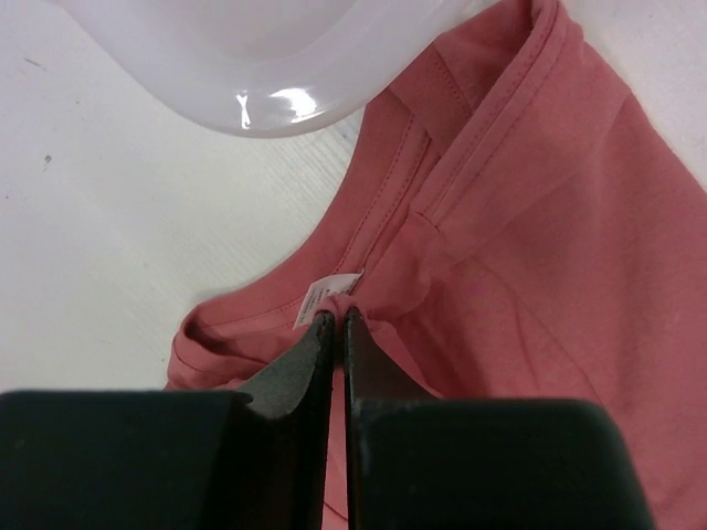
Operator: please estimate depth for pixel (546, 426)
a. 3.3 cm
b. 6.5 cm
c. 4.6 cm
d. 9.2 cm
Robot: a
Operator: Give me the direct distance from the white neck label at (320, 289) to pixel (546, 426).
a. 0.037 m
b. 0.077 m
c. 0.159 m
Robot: c
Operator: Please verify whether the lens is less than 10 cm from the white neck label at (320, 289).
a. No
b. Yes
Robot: a
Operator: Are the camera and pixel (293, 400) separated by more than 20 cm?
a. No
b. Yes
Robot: a
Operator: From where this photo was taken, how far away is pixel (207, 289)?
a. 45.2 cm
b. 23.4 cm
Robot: b
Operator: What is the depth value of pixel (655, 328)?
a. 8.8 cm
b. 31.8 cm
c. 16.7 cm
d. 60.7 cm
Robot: c
